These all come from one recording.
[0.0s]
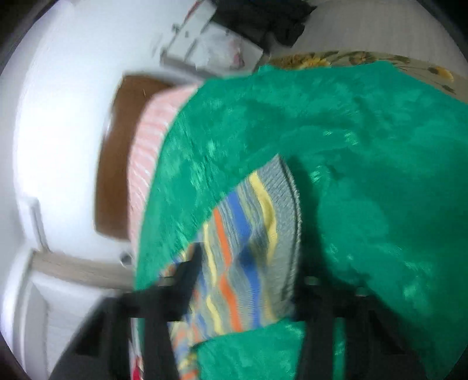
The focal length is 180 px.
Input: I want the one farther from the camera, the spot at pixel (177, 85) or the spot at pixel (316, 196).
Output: I'd go with the spot at pixel (177, 85).
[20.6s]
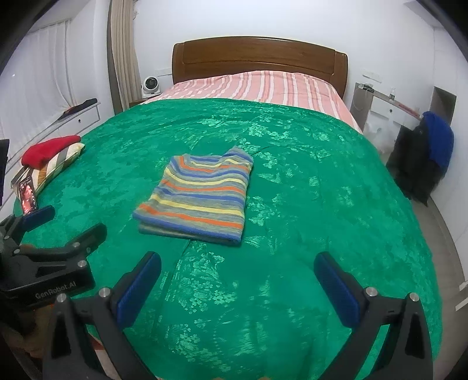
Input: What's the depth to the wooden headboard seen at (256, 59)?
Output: 136.0 cm.
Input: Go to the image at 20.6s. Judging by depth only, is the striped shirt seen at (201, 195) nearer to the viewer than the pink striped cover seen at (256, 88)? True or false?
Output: True.
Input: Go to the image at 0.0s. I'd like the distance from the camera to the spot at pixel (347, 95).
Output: Estimated at 12.1 cm.
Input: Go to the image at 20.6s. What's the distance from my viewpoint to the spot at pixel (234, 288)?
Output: Its depth is about 23.7 cm.
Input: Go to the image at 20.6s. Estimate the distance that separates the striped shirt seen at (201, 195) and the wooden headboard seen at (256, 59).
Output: Estimated: 170.5 cm.
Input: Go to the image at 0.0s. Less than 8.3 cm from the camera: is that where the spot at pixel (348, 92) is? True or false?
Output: False.
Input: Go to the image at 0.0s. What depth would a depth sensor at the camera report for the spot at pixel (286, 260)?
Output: Maybe 10.0 cm.
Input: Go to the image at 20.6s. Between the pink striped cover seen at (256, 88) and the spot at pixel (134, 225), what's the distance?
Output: 137.4 cm
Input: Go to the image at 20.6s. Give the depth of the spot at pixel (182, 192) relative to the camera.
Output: Approximately 35.5 cm.
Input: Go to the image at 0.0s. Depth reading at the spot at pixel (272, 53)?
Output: 115.4 cm.
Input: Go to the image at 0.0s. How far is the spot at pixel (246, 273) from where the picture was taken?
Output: Around 12.5 cm.
